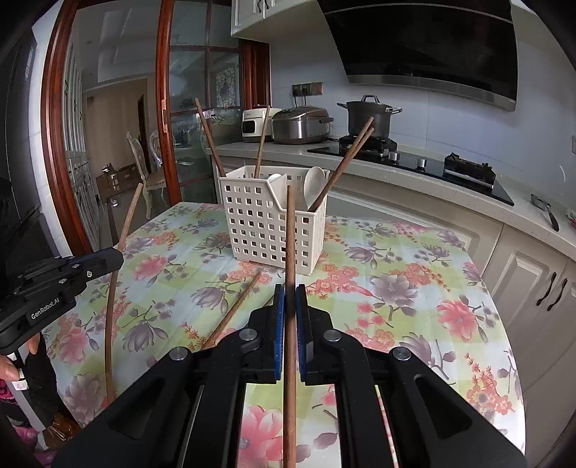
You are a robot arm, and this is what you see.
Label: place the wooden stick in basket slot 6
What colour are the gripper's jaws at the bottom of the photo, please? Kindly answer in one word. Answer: Black
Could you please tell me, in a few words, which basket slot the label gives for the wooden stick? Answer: Slot 6
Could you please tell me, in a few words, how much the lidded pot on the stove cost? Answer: Can't tell from the photo.
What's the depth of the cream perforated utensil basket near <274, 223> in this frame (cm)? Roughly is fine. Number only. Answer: 32
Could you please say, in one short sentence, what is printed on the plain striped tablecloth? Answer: The tablecloth isn't striped; it has a floral pattern.
